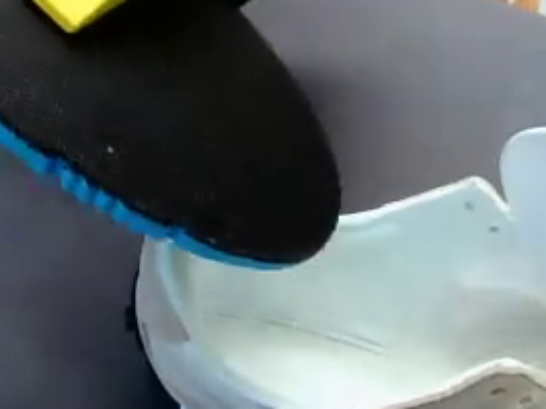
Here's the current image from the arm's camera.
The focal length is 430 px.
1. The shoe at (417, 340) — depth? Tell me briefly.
0.169 m or so.
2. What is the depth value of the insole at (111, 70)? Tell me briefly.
Depth: 0.083 m.
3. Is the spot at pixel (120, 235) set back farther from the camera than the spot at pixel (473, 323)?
yes
